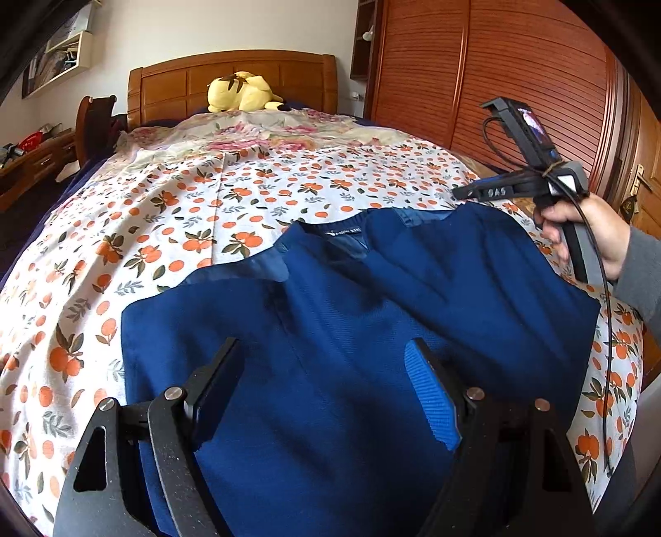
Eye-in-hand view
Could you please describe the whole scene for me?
This is a bedroom with a wooden-headboard bed covered in white bedding with an orange fruit and leaf print, and a dark blue garment is spread out on it. A yellow plush toy sits near the headboard, with a large reddish-brown wooden wardrobe behind the bed. Black gripper jaws are in the foreground, and a hand on the right holds a black device with a cable.
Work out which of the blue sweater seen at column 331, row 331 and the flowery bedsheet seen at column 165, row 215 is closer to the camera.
blue sweater
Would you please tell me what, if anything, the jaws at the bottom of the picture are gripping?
The jaws are open and don't appear to be gripping anything.
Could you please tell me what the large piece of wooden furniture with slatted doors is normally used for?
It looks like a wardrobe, which is normally used for storing clothes.
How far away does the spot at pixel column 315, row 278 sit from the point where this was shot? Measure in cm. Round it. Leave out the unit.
22
